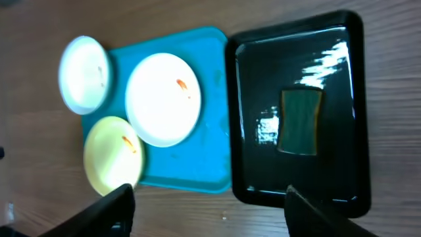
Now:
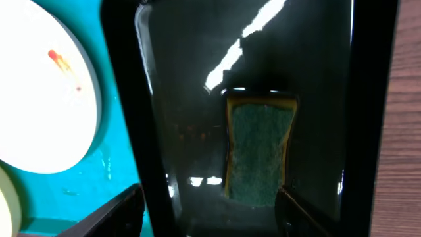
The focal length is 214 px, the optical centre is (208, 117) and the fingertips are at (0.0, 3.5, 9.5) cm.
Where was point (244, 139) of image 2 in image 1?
[290, 111]
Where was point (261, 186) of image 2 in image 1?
[300, 140]
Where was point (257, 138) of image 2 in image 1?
[298, 109]
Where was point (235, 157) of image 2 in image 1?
[285, 123]
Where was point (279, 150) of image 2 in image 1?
[311, 117]
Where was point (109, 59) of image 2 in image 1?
[224, 75]
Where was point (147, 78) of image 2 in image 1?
[237, 84]
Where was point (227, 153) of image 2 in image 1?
[281, 122]
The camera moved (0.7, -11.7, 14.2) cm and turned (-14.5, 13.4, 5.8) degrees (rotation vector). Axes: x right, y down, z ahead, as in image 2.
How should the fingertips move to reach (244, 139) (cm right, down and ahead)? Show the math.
Match in image 1: (290, 111)
Lens distortion: small
With the camera's turn undone = (290, 111) rotated by (14.5, -13.4, -5.8) degrees = (235, 51)
Parallax in y = 51 - 139 = -88 px
Pixels from centre = 51 - 117 = -66 px
Depth = (focal length * move down - pixels from centre * move ahead) / parallax = (214 * (-11.7) - (-66) * 14.2) / (-88) = (-2503.8 - (-937.2)) / (-88) = -1566.6 / (-88) = 17.8 cm
Right of the camera = (x - centre x) * depth / focal length = (244 - 208) * 17.8 / 214 = 3.0 cm
Down from the camera = (y - centre y) * depth / focal length = (139 - 117) * 17.8 / 214 = 1.8 cm
From the fingertips = (right, down, depth) - fingertips = (3.0, 1.8, 17.8) - (0.0, 3.5, 9.5) = (3.0, -1.7, 8.3) cm
Between the fingers? no
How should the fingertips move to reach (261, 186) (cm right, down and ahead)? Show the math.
Match in image 1: (300, 140)
Lens distortion: small
With the camera's turn undone = (300, 140) rotated by (14.5, -13.4, -5.8) degrees = (245, 79)
Parallax in y = 79 - 186 = -107 px
Pixels from centre = 79 - 117 = -38 px
Depth = (focal length * move down - pixels from centre * move ahead) / parallax = (214 * (-11.7) - (-38) * 14.2) / (-107) = (-2503.8 - (-539.6)) / (-107) = -1964.2 / (-107) = 18.4 cm
Right of the camera = (x - centre x) * depth / focal length = (261 - 208) * 18.4 / 214 = 4.6 cm
Down from the camera = (y - centre y) * depth / focal length = (186 - 117) * 18.4 / 214 = 5.9 cm
From the fingertips = (right, down, depth) - fingertips = (4.6, 5.9, 18.4) - (0.0, 3.5, 9.5) = (4.6, 2.4, 8.9) cm
Between the fingers? no
